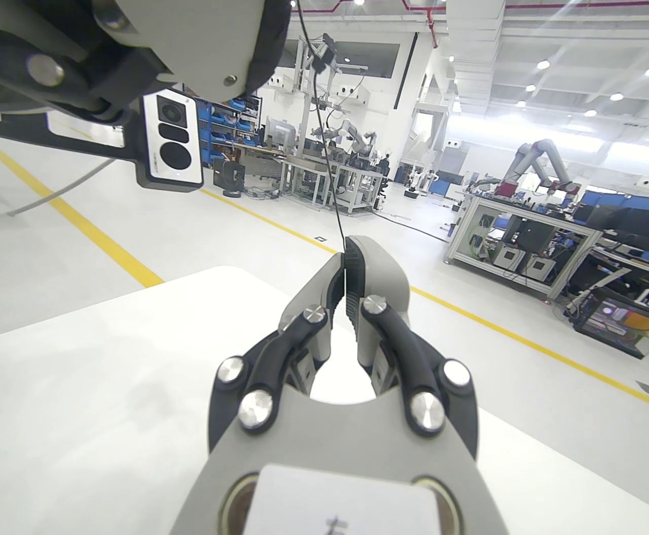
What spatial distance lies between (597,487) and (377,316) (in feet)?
1.719

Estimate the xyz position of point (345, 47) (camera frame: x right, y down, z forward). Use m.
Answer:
(0.039, -5.618, 6.260)

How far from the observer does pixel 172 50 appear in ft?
0.234

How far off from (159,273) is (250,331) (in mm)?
1499

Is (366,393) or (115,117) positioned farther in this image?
(366,393)

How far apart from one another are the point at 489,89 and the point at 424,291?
6.170 metres

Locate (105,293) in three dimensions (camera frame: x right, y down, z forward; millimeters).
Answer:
(-1305, 237, 1238)

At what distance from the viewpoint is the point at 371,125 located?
6.355 metres

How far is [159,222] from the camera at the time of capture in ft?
6.888

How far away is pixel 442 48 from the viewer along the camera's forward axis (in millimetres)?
5350

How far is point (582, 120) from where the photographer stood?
16.904ft

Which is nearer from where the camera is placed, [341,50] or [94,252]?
[94,252]

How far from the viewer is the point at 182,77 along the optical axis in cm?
8.3

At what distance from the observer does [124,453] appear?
232 millimetres

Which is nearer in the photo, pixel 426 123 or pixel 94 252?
pixel 94 252

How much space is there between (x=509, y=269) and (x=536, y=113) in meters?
5.211

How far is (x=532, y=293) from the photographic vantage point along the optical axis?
2.775 metres

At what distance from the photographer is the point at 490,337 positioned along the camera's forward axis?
69.13 inches

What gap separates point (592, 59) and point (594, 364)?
582.4 cm

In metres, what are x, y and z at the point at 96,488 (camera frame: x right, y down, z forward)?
(-0.230, 0.221, 0.205)

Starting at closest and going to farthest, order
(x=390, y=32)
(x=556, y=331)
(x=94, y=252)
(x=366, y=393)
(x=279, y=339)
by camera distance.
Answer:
1. (x=279, y=339)
2. (x=366, y=393)
3. (x=94, y=252)
4. (x=556, y=331)
5. (x=390, y=32)

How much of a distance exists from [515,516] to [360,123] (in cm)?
730.1

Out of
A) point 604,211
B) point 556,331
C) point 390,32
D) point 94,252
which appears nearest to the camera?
point 94,252
